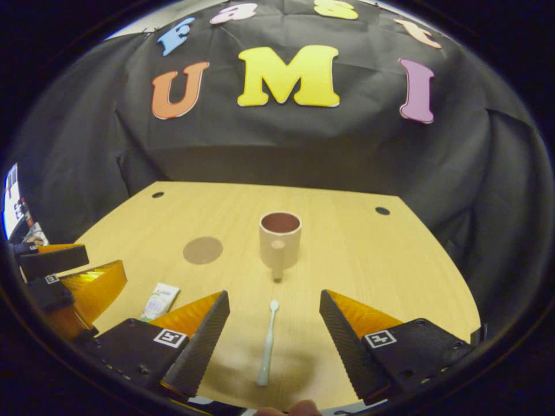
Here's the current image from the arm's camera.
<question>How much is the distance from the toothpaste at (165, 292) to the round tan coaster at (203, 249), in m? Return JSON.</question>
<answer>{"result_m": 0.157}</answer>
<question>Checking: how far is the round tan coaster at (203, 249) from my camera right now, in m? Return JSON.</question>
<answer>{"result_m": 0.416}</answer>
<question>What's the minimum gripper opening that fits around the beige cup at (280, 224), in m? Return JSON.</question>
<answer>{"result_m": 0.066}</answer>
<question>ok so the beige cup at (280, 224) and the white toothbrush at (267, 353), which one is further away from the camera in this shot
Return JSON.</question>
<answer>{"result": "beige cup"}</answer>
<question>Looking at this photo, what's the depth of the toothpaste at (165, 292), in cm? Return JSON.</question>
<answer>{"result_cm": 28.4}</answer>
